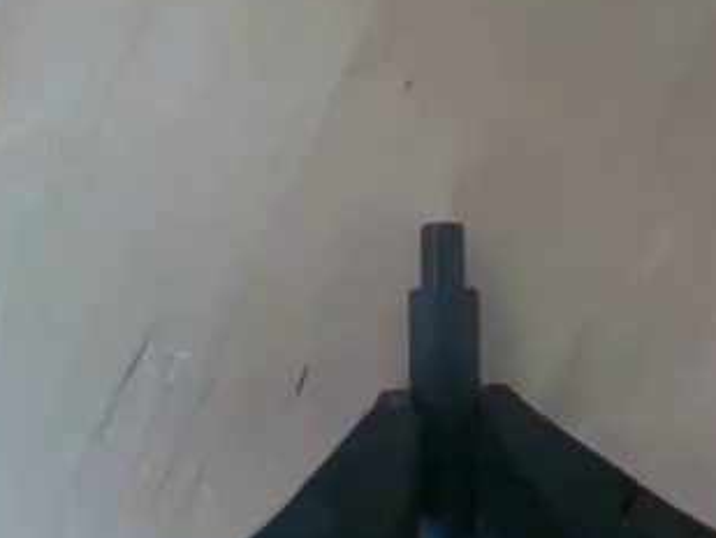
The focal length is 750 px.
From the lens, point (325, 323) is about 95 millimeters away.
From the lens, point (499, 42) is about 97 millimeters away.
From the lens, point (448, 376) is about 94 millimeters away.
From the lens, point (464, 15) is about 97 millimeters away.
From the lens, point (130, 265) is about 97 millimeters away.
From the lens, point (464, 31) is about 97 millimeters away.
